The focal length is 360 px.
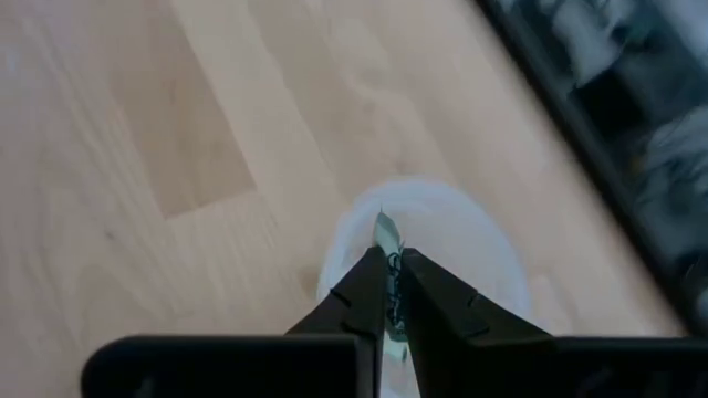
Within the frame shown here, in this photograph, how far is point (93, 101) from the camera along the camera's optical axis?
179mm

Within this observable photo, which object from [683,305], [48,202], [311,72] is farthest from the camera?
[683,305]

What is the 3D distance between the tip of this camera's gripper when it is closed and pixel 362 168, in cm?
13.6

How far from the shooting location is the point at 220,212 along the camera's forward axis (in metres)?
0.187

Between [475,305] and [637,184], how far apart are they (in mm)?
359

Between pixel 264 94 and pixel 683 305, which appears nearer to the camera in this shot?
pixel 264 94

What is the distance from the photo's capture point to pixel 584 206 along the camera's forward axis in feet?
1.110

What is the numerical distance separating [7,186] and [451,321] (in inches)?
7.45

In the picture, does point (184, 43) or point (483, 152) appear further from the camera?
point (483, 152)

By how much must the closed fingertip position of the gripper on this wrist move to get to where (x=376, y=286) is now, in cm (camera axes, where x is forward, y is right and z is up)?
(-3.2, -0.6, 0.0)

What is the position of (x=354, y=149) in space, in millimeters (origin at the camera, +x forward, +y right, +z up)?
(242, 0, 35)

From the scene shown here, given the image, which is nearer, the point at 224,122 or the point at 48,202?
the point at 48,202

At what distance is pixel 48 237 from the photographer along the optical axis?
151 mm

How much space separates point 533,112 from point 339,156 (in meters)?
0.238

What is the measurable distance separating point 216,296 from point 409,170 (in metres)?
0.152

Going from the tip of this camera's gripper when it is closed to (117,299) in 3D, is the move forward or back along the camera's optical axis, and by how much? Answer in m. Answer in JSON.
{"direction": "forward", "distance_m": 0.044}

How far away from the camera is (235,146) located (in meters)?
0.204

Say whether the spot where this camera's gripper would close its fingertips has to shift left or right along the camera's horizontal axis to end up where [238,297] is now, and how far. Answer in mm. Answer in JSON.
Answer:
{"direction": "left", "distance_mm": 68}

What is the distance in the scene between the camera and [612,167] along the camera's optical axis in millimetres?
338

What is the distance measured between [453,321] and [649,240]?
1.224 ft

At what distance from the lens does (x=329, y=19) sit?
279 mm

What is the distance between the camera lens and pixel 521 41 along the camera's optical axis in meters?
0.367

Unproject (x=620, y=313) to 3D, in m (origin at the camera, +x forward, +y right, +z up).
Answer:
(0.302, 0.226, -0.096)

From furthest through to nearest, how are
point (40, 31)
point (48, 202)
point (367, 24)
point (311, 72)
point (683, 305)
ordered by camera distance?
point (683, 305) → point (367, 24) → point (311, 72) → point (40, 31) → point (48, 202)

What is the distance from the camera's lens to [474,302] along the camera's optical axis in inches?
2.77

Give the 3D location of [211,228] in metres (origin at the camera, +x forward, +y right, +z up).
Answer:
(0.182, -0.073, -0.014)

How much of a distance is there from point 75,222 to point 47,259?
0.018 metres
